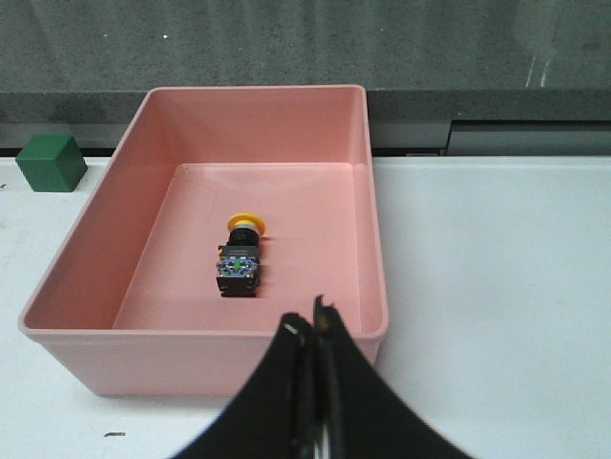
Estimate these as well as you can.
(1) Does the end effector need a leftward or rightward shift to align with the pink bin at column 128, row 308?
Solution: left
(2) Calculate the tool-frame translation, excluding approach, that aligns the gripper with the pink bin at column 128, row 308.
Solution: 16.4 cm left; 15.7 cm down
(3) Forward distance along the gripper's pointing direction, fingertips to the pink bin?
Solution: 27.6 cm
